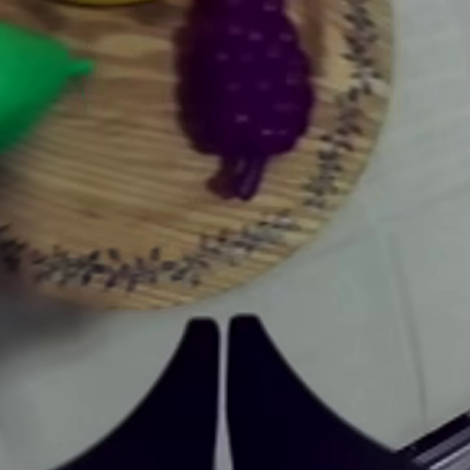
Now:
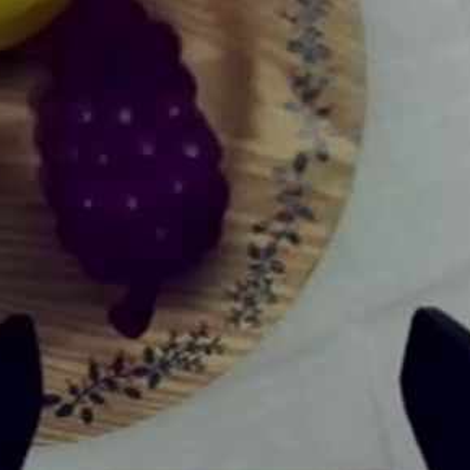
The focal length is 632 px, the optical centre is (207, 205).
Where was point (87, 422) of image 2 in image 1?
[194, 285]
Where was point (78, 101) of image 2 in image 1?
[222, 30]
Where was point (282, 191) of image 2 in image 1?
[341, 113]
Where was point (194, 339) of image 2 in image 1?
[279, 218]
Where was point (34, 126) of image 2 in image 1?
[176, 54]
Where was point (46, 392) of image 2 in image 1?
[163, 259]
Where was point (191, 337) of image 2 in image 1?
[276, 217]
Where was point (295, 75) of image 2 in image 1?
[349, 36]
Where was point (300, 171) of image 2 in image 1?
[352, 100]
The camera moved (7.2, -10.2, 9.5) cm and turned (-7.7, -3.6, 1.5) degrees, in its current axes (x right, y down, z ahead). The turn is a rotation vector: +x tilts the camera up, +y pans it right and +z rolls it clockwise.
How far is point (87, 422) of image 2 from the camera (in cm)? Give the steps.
In image 1: (194, 285)
Lens distortion: too large to triangulate
Depth: about 27.1 cm
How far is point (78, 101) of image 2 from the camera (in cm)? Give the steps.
In image 1: (222, 30)
Lens distortion: too large to triangulate
Depth: about 21.2 cm
